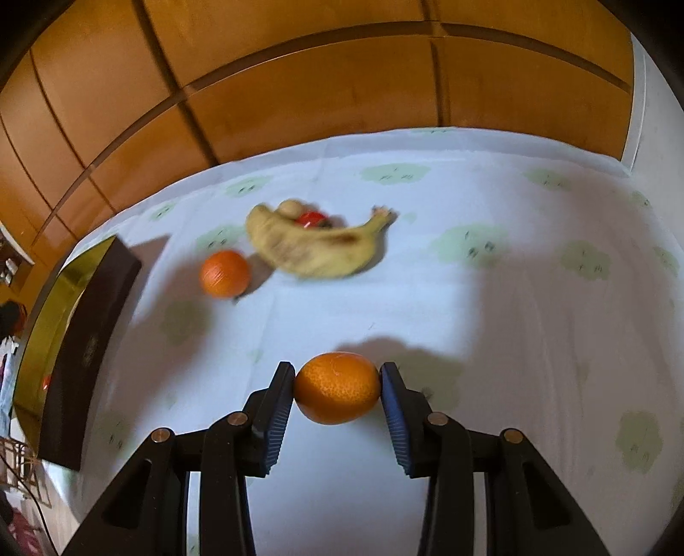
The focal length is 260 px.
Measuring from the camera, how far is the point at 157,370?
172 mm

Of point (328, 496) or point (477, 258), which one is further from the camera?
point (477, 258)

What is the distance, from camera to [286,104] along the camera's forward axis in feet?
0.985

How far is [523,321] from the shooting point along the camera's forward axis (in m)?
0.134

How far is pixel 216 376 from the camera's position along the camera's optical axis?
0.160 m

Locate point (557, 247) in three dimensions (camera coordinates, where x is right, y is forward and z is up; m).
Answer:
(0.179, 0.154, 0.042)

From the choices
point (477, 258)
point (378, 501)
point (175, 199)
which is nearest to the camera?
point (378, 501)

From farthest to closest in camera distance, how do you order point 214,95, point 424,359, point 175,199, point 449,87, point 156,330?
point 175,199 → point 214,95 → point 449,87 → point 156,330 → point 424,359

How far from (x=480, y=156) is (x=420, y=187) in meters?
0.104

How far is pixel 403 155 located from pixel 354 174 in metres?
0.065

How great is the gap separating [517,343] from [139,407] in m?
0.275

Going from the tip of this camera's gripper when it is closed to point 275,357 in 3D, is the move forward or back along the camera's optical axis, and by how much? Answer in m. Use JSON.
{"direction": "forward", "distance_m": 0.031}

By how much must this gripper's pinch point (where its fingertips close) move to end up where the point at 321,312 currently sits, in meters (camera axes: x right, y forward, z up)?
(-0.011, 0.043, 0.028)

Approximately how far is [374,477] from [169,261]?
0.935 ft

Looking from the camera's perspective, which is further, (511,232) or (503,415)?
(511,232)

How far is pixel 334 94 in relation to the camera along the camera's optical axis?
28.3 cm

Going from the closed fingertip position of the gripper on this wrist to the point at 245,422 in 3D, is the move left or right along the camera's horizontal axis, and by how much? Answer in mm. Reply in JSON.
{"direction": "left", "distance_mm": 31}

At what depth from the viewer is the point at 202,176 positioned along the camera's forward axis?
368mm

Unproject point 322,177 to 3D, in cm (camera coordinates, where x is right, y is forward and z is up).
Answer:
(-1.5, 26.6, 13.2)

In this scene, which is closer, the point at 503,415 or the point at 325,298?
the point at 503,415

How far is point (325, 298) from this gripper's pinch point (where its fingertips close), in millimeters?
61

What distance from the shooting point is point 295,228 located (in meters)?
0.181

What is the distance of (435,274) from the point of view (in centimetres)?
16.8

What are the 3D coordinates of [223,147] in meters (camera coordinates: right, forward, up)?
(-0.191, 0.364, 0.257)

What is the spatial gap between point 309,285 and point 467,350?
0.115 meters

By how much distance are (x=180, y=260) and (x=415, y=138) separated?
0.316 metres

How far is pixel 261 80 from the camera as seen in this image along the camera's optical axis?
26.5 cm
